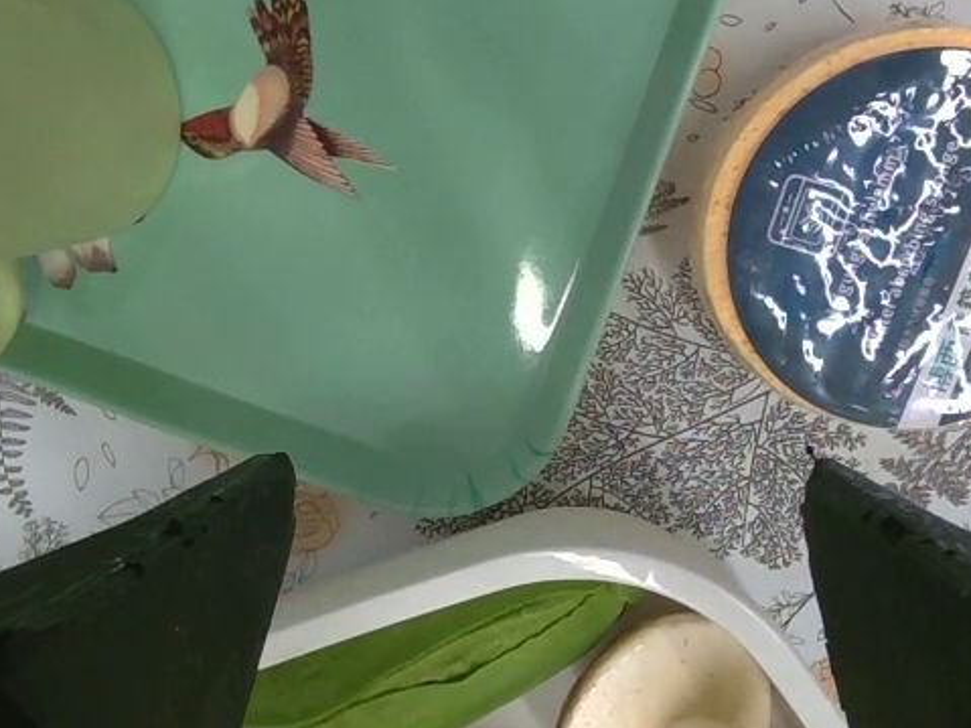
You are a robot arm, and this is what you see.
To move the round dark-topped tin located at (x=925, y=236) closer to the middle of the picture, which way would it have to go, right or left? left
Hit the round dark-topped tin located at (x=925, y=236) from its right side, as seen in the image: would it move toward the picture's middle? yes
